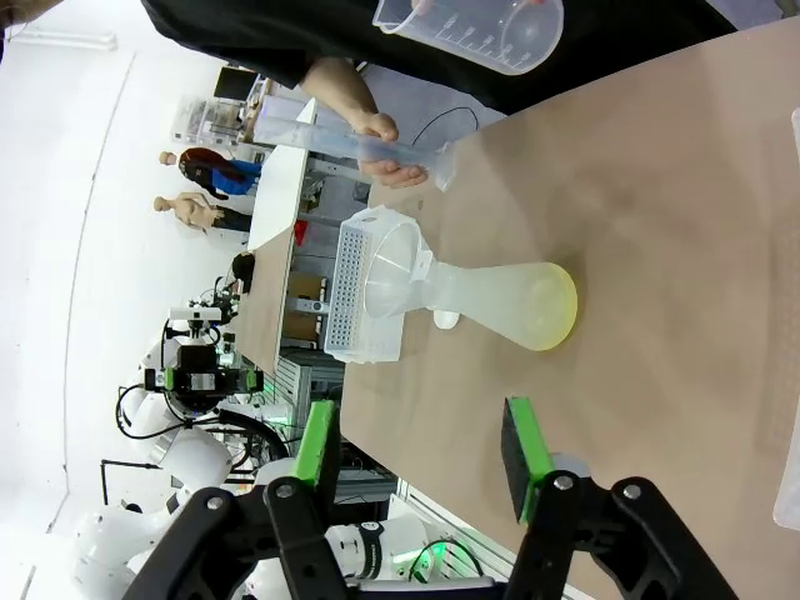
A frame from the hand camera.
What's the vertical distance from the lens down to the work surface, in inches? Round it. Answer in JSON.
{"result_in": 16}
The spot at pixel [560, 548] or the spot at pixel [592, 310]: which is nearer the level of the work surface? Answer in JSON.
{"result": "spot at pixel [592, 310]"}
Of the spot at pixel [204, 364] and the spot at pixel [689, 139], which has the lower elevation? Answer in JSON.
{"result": "spot at pixel [689, 139]"}
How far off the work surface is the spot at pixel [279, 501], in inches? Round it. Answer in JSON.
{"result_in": 15}
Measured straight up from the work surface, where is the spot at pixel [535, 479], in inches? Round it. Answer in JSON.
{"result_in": 12}
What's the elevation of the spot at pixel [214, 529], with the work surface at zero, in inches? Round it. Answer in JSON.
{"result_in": 15}
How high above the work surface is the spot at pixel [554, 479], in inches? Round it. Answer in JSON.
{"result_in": 12}
